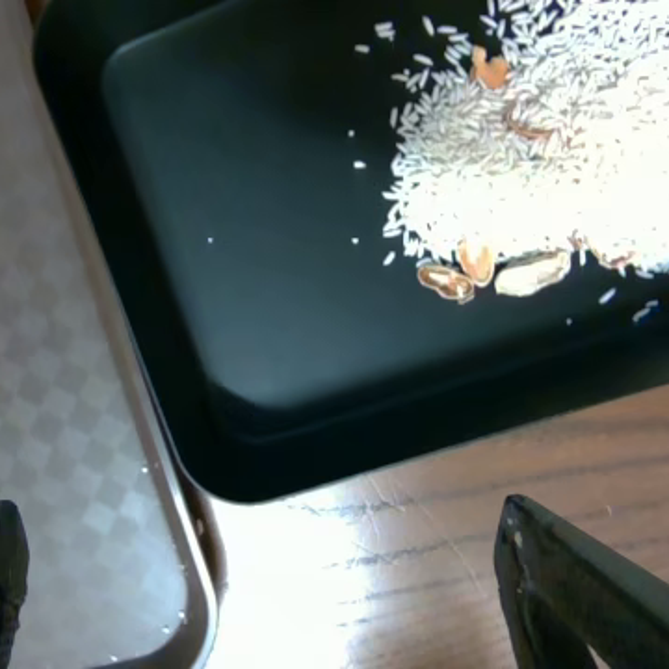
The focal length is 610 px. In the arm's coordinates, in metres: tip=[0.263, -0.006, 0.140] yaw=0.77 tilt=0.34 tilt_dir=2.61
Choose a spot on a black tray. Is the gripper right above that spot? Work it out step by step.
Black tray: at (326, 372)
Going straight down, the gripper lands at: (285, 380)
Gap right in the image ~ 0.016 m
Gap up in the image ~ 0.004 m
Image right, in the arm's axes = (cos(yaw), sin(yaw)) = (cos(0.77), sin(0.77)) = (0.718, 0.696)
Image up, in the arm's axes = (-sin(yaw), cos(yaw)) = (-0.696, 0.718)
Move = gap right * image right + gap up * image up = 0.016 * (0.718, 0.696) + 0.004 * (-0.696, 0.718) = (0.009, 0.014) m
New position = tip + move = (0.263, -0.006) + (0.009, 0.014) = (0.272, 0.008) m
Length of the move = sqrt(0.009**2 + 0.014**2) = 0.017 m
Lined up (within 0.02 m)? 0.017 < 0.02, so yes
